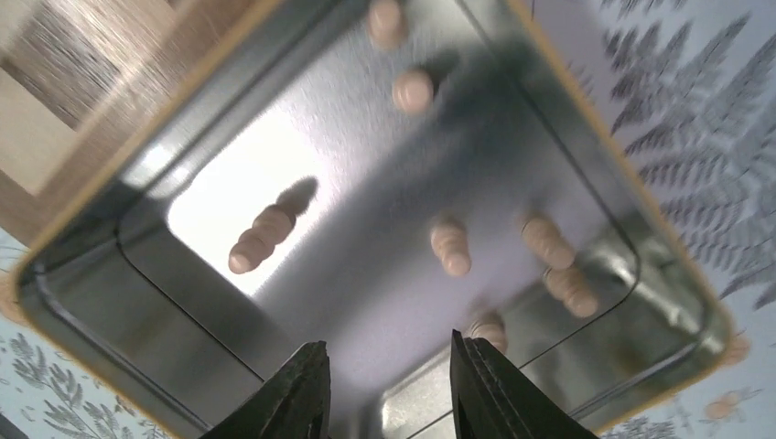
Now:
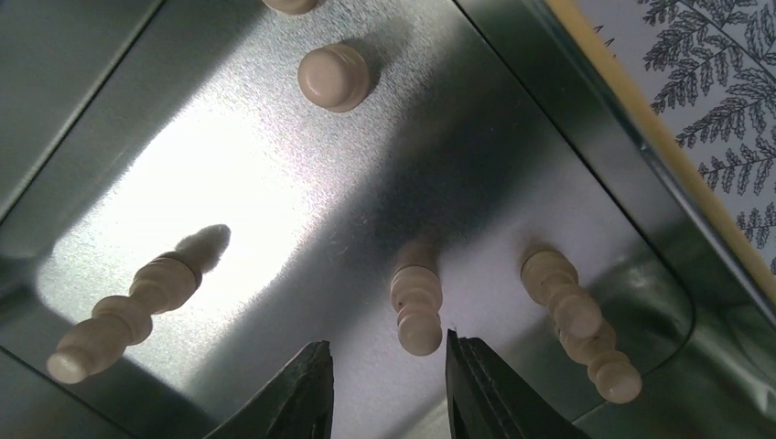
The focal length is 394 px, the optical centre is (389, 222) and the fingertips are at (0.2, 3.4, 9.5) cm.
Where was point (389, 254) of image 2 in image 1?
[433, 214]
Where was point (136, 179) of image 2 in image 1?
[244, 144]
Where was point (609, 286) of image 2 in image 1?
[585, 253]
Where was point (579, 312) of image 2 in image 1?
[559, 251]
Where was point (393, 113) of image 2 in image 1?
[444, 118]
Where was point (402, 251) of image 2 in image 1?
[442, 213]
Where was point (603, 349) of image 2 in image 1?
[576, 282]
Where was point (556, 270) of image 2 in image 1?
[547, 229]
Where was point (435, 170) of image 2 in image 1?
[469, 158]
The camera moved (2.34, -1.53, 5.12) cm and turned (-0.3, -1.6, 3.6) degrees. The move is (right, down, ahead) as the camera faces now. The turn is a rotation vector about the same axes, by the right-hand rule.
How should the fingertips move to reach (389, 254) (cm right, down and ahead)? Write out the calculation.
Match in image 1: (433, 214)
Lens distortion: small
With the camera's turn undone = (433, 214) rotated by (0.3, 1.6, -3.6) degrees = (444, 209)
Disparity in x = 444 - 389 = 55 px
Pixels from centre = 444 - 389 = 55 px
Depth = (focal length * move right - pixels from centre * move ahead) / disparity = (394 * 2.34 - 55 * 5.12) / 55 = (921.96 - 281.6) / 55 = 640.36 / 55 = 11.6 cm
Right of the camera = (x - centre x) * depth / focal length = (389 - 389) * 11.6 / 394 = 0.0 cm
Down from the camera = (y - centre y) * depth / focal length = (254 - 222) * 11.6 / 394 = 0.9 cm
Offset = (right, down, depth) - fingertips = (0.0, 0.9, 11.6) - (0.2, 3.4, 9.5) = (-0.2, -2.5, 2.1) cm
Is that point where the fingertips would close? no
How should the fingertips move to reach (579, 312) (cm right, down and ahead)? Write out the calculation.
Match in image 1: (559, 251)
Lens distortion: small
With the camera's turn undone = (559, 251) rotated by (0.3, 1.6, -3.6) degrees = (574, 238)
Disparity in y = 238 - 312 = -74 px
Pixels from centre = 238 - 222 = 16 px
Depth = (focal length * move down - pixels from centre * move ahead) / disparity = (394 * (-1.53) - 16 * 5.12) / (-74) = (-602.82 - 81.92) / (-74) = -684.74 / (-74) = 9.3 cm
Right of the camera = (x - centre x) * depth / focal length = (579 - 389) * 9.3 / 394 = 4.5 cm
Down from the camera = (y - centre y) * depth / focal length = (312 - 222) * 9.3 / 394 = 2.1 cm
Offset = (right, down, depth) - fingertips = (4.5, 2.1, 9.3) - (0.2, 3.4, 9.5) = (4.3, -1.3, -0.2) cm
Is that point where the fingertips would close? maybe
